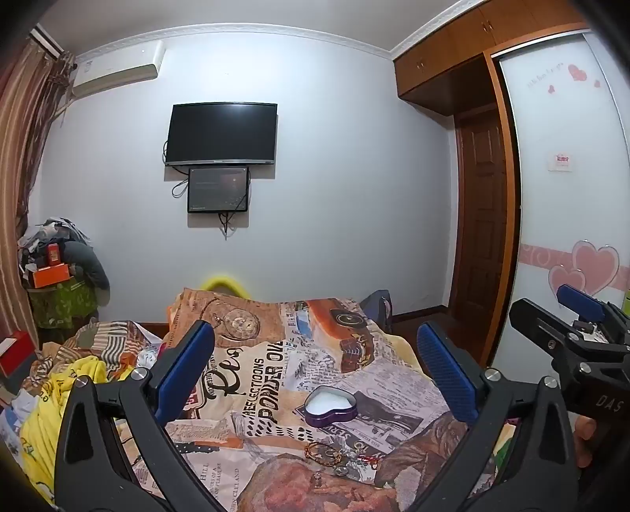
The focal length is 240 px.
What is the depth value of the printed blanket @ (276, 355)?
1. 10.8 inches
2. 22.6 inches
2
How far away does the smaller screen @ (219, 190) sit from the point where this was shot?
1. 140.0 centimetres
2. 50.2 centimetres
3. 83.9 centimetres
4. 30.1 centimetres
1
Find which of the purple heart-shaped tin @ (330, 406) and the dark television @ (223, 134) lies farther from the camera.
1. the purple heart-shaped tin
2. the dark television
2
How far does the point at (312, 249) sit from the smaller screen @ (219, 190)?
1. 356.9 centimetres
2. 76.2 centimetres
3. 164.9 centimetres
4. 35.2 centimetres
2
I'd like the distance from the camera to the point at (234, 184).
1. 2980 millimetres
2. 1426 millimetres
2
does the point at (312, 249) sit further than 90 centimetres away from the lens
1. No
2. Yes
2
